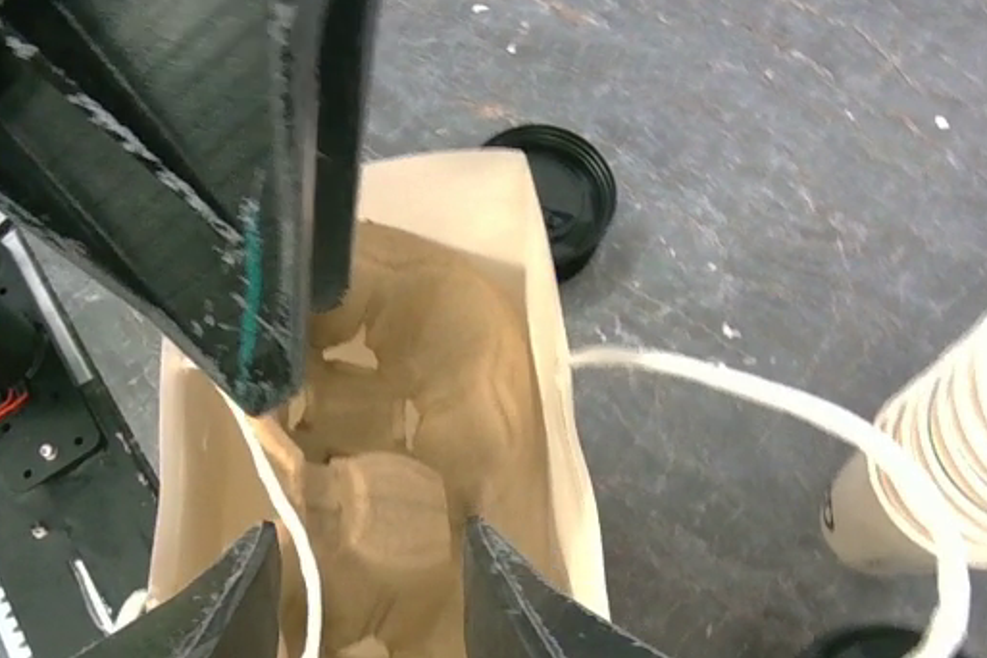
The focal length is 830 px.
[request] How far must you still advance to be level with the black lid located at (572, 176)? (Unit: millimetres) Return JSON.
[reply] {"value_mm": 374}
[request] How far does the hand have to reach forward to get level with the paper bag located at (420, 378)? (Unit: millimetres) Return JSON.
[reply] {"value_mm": 140}
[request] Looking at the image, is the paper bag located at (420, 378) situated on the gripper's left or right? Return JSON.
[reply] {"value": "right"}
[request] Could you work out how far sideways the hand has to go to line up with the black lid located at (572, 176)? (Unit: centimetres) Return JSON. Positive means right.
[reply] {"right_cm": 12.1}
